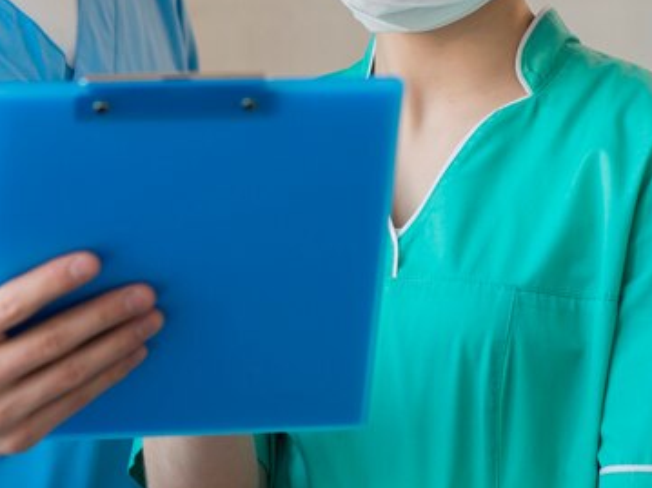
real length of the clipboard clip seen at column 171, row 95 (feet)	0.3
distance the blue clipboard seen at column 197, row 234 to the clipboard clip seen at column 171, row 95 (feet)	0.3
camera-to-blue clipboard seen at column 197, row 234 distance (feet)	4.4
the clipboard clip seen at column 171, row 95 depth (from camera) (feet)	4.3
